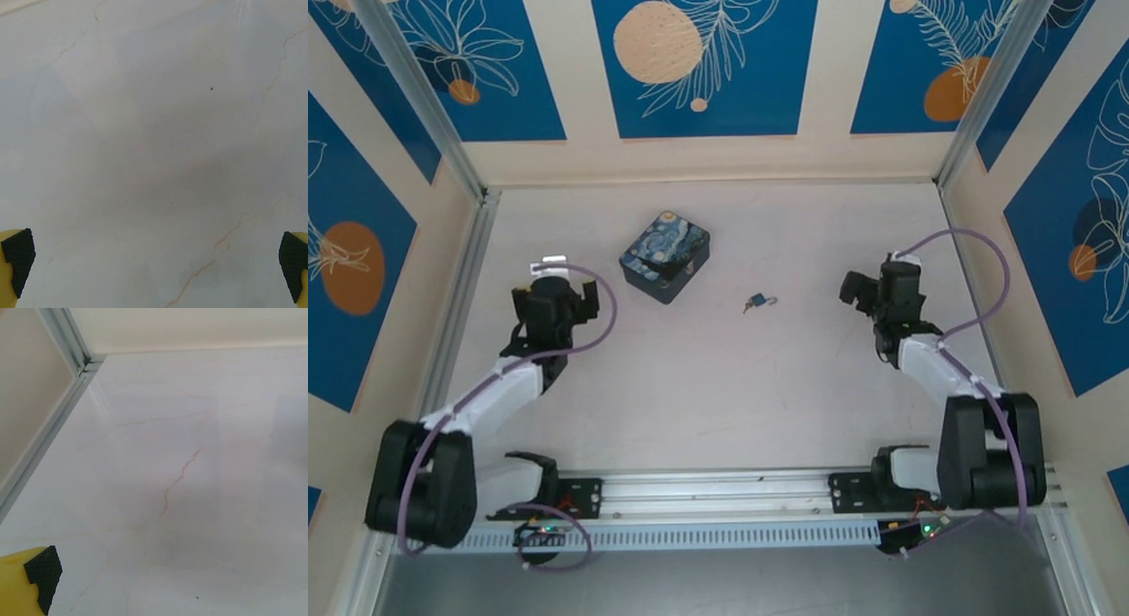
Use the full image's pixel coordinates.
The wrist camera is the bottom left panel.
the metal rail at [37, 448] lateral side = Left
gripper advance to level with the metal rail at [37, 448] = 264mm
